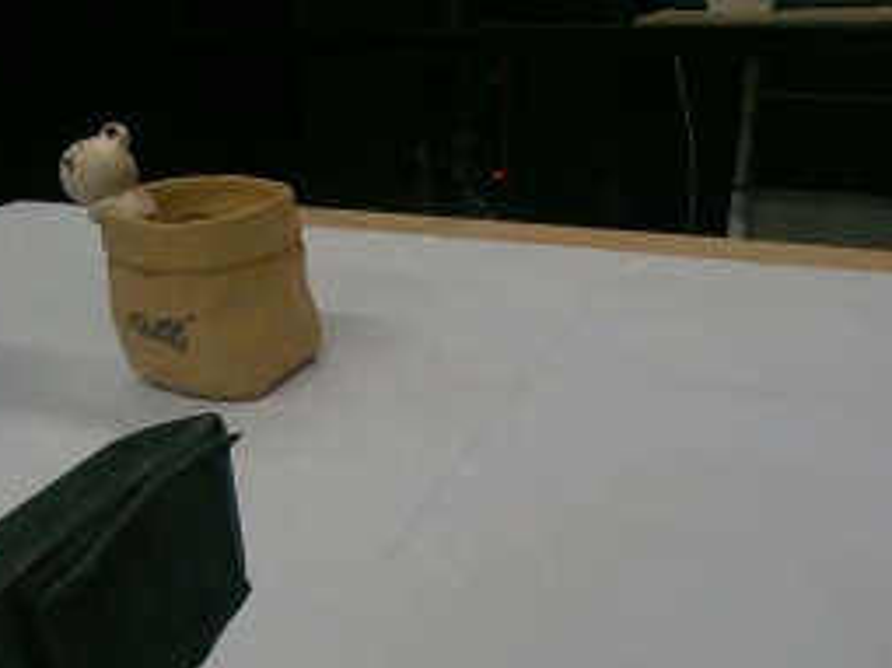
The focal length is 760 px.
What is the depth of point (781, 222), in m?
1.651
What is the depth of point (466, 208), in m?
1.968
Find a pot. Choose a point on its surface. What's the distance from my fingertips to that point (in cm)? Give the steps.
Where the fingertips would meet: pixel (601, 445), depth ≈ 11.0 cm
Pot: pixel (208, 292), depth ≈ 28.9 cm
Forward = object depth - fingertip depth = 28.9 - 11.0 = 17.9 cm
Right of the fingertips ≈ -13.7 cm
Down from the fingertips ≈ -5.3 cm
Straight-line distance = √(forward² + right² + down²) = √(17.9² + (-13.7)² + (-5.3)²) = 23.2 cm
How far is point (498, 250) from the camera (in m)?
0.469
